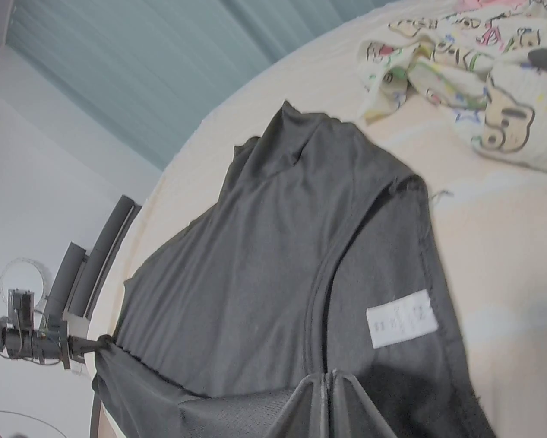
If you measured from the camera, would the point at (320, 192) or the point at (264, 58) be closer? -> the point at (320, 192)
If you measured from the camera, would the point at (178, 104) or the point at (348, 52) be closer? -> the point at (348, 52)
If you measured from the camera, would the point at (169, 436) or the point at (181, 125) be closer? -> the point at (169, 436)
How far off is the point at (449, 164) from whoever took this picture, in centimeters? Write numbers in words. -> twelve centimetres
